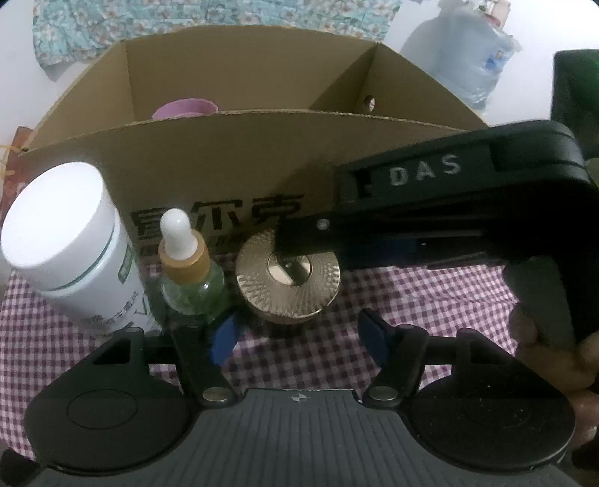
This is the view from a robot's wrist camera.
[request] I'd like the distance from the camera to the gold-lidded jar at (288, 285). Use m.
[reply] 0.138
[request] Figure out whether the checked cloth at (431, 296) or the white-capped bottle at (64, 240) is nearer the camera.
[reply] white-capped bottle
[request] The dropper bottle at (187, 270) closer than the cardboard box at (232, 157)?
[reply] Yes.
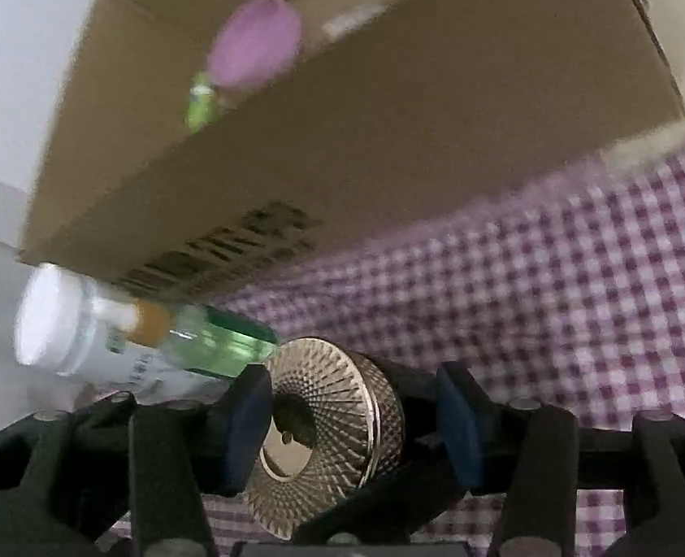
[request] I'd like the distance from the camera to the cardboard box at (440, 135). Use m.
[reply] 0.198
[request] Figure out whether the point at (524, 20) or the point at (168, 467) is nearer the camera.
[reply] point at (168, 467)
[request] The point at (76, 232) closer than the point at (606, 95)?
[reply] No.
